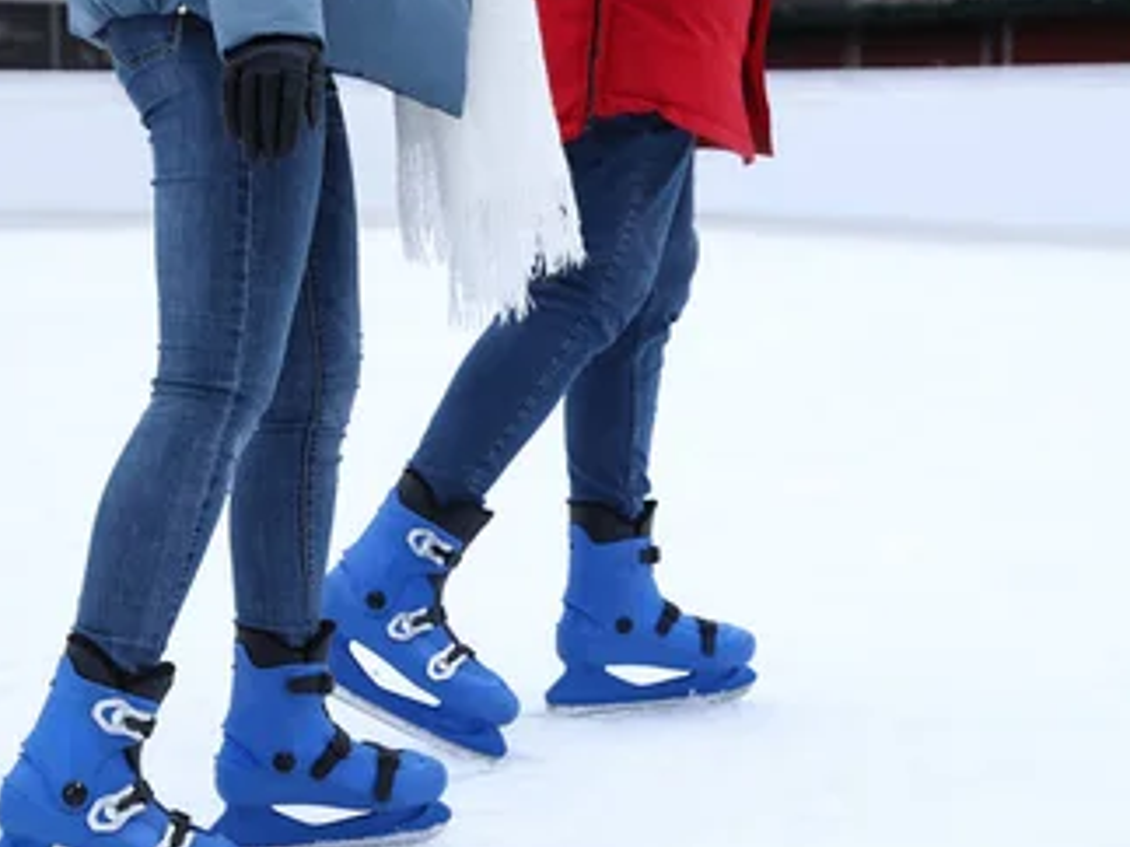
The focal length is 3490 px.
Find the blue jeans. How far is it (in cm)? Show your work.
Location: (232, 358)
Edge pixels: (148, 666), (211, 29)
Size in the image = √((211 − 148)² + (666 − 29)²) = 640 px
Physical size ≈ 60.1 cm
Depth = focal length × physical size ÷ size in the image = 3490 × 60.1 ÷ 640 = 327.7 cm
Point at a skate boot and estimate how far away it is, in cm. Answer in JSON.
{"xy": [106, 813], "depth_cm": 331.9}
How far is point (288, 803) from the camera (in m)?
3.594
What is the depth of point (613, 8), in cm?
394.5
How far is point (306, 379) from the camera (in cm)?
347.0
